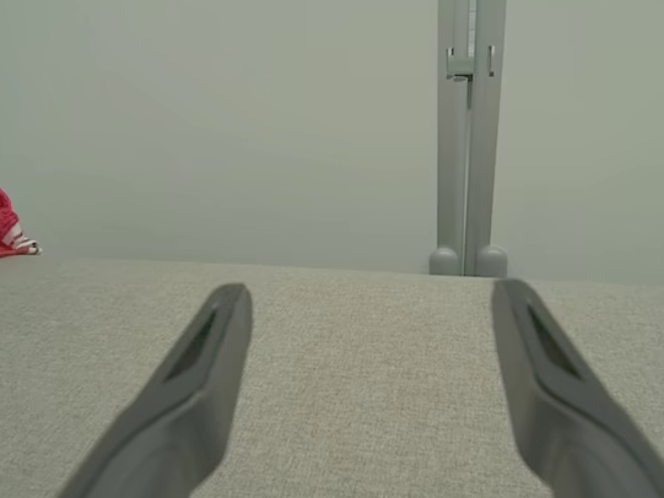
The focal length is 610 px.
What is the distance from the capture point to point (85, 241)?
2.912 feet

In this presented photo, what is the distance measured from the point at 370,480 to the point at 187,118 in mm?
586

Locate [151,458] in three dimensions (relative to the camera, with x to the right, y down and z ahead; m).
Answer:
(-0.022, 0.026, 0.076)

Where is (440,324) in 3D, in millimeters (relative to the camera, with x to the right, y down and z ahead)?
(74, 51, 409)

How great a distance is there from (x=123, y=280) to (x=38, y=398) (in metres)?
0.15

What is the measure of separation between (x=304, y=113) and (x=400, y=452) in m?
0.51

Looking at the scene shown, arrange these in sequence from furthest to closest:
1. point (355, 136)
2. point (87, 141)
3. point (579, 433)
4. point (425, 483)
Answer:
point (87, 141), point (355, 136), point (425, 483), point (579, 433)

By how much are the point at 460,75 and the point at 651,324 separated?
0.38m

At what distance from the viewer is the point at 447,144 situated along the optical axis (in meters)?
0.71

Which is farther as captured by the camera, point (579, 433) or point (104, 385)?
point (104, 385)

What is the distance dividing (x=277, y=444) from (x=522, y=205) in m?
0.51

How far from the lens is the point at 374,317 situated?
42.2 centimetres

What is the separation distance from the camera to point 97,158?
2.688 feet

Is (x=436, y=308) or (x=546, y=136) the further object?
(x=546, y=136)

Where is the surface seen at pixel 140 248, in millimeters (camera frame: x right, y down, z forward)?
(-271, -1, 868)

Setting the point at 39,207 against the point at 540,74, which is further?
the point at 39,207

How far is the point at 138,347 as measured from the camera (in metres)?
0.40

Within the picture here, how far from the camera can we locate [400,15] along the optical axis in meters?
0.66

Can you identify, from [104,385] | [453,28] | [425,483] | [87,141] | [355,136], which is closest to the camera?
[425,483]

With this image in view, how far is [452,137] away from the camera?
708 millimetres

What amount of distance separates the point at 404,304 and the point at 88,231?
1.960 ft

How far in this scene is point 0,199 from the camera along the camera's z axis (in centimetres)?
59.2

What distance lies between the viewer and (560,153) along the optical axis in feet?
2.27
